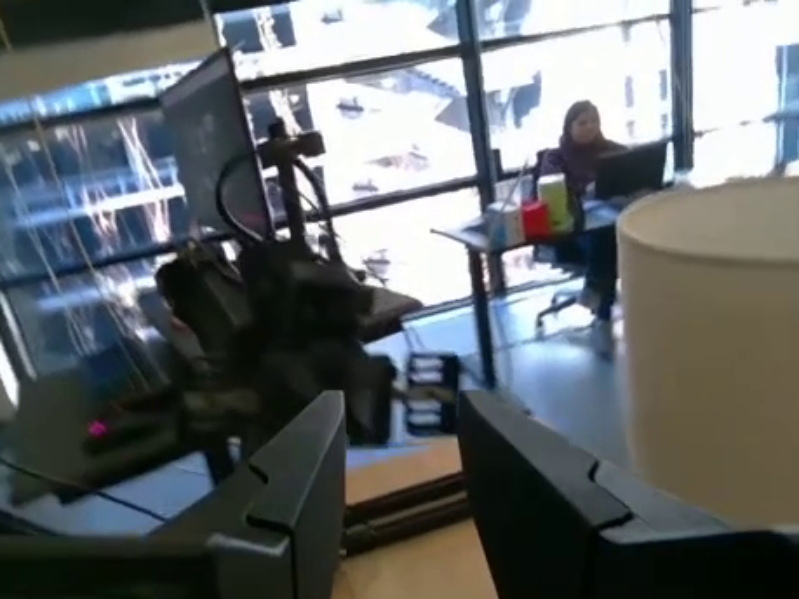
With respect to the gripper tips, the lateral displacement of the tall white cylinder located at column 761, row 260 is 14.3 cm to the right.
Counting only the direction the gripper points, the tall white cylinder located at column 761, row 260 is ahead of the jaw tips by 11.2 cm.
